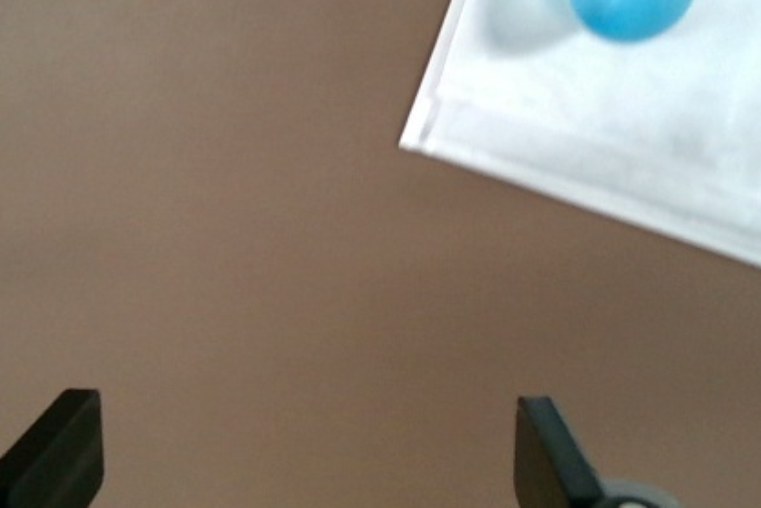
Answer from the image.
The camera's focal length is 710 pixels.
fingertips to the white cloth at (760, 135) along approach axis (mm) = 330
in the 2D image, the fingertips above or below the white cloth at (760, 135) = below
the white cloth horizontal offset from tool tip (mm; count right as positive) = +292
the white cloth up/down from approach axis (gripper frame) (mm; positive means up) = +52
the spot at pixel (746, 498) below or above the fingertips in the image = below
